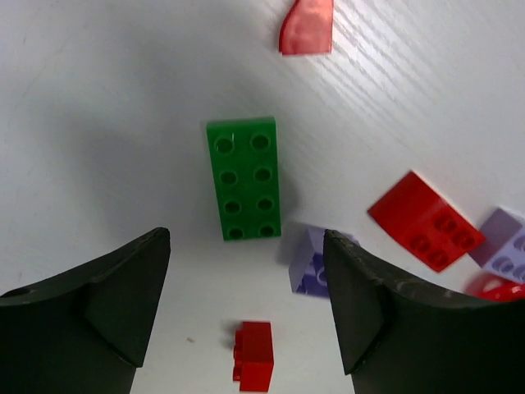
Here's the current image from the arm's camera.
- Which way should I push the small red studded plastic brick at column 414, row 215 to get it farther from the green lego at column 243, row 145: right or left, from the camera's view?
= right
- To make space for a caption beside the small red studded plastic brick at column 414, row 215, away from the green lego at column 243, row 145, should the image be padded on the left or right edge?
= right
